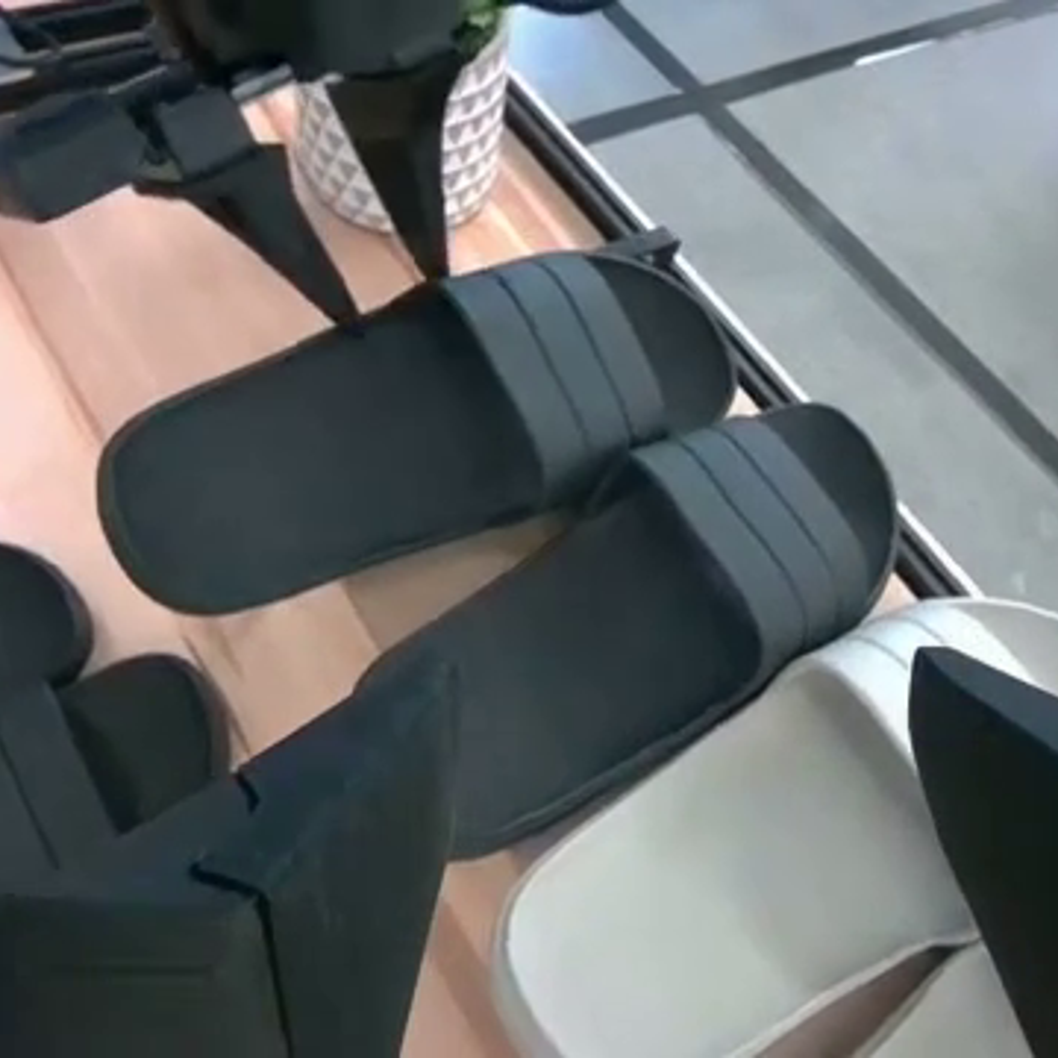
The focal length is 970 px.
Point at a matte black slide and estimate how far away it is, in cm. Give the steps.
Pixel: (715, 571)
Opposite edges: (575, 527), (713, 721)
Apparent size = sqrt((713 - 575)**2 + (721 - 527)**2) = 238 px
True size ~ 8.8 cm
Distance from the camera = focal length * true size / apparent size = 970 * 8.8 / 238 = 35.9 cm
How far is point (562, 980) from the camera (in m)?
0.277
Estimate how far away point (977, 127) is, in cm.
235.4
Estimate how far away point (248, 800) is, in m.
0.068
